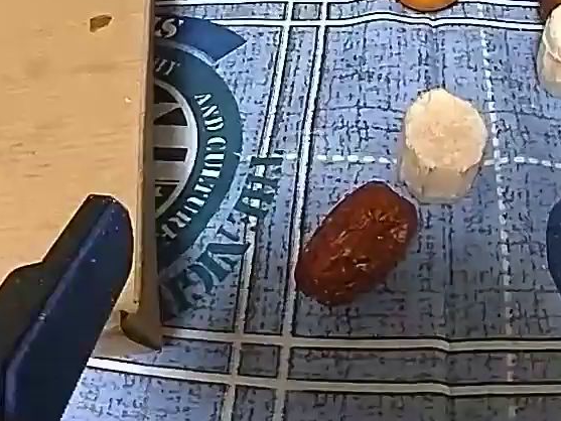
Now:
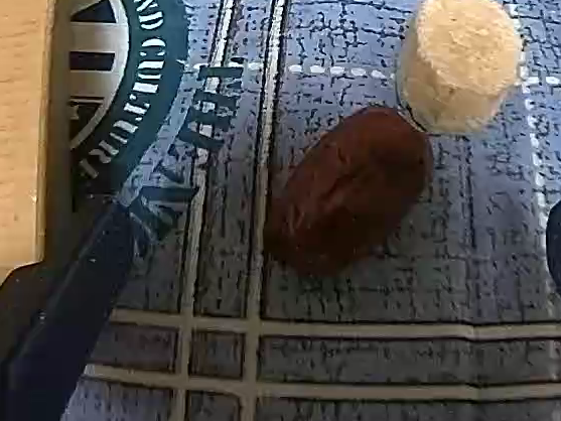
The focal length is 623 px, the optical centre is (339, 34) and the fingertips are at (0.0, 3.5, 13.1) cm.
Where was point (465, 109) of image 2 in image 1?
[444, 183]
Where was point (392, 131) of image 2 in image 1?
[388, 200]
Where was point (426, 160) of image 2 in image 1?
[417, 222]
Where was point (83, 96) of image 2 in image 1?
[164, 179]
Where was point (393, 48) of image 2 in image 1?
[395, 141]
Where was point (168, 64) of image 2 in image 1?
[227, 156]
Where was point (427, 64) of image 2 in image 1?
[412, 151]
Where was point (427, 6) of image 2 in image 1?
[413, 109]
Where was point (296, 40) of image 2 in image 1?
[322, 137]
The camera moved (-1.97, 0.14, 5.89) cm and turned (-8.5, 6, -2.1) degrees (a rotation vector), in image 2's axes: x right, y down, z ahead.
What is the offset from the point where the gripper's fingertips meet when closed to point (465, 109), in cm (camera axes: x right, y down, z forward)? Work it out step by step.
In image 1: (444, 183)
Lens distortion: small
Corrected for the turn = (444, 183) rotated by (8.5, -6, 2.1) degrees = (372, 89)
Shift in x = 372 - 465 = -93 px
Pixels from centre = 372 - 339 = 33 px
Depth = (focal length · move right - pixels from centre · move ahead) / shift = (623 · (-1.97) - 33 · 5.89) / (-93) = (-1227.31 - 194.37) / (-93) = -1421.68 / (-93) = 15.3 cm
Right of the camera = (x - centre x) · depth / focal length = (465 - 339) · 15.3 / 623 = 3.1 cm
Down from the camera = (y - centre y) · depth / focal length = (109 - 34) · 15.3 / 623 = 1.8 cm
Offset = (right, down, depth) - fingertips = (3.1, 1.8, 15.3) - (0.0, 3.5, 13.1) = (3.1, -1.7, 2.2) cm
Between the fingers? no
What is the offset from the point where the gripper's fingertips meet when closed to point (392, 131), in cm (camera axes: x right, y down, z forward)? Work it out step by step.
In image 1: (388, 200)
Lens distortion: small
Corrected for the turn = (388, 200) rotated by (8.5, -6, 2.1) degrees = (318, 104)
Shift in x = 318 - 392 = -74 px
Pixels from centre = 318 - 339 = -21 px
Depth = (focal length · move right - pixels from centre · move ahead) / shift = (623 · (-1.97) - (-21) · 5.89) / (-74) = (-1227.31 - (-123.69)) / (-74) = -1103.62 / (-74) = 14.9 cm
Right of the camera = (x - centre x) · depth / focal length = (392 - 339) · 14.9 / 623 = 1.3 cm
Down from the camera = (y - centre y) · depth / focal length = (131 - 34) · 14.9 / 623 = 2.3 cm
Offset = (right, down, depth) - fingertips = (1.3, 2.3, 14.9) - (0.0, 3.5, 13.1) = (1.3, -1.2, 1.8) cm
Between the fingers? no
